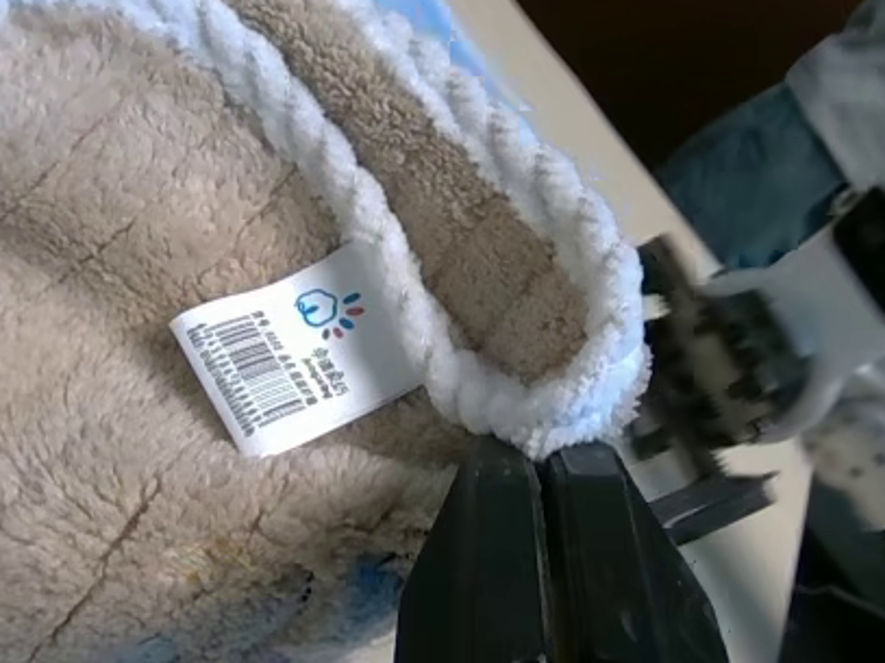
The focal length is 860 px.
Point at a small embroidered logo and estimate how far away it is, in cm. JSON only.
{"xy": [327, 311], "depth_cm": 17.7}
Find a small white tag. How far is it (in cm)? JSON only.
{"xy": [298, 355], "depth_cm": 17.7}
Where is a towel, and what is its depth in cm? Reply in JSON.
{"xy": [42, 609], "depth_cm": 16.0}
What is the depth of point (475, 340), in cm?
17.2
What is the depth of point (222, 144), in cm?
17.9
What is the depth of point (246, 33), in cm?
17.6
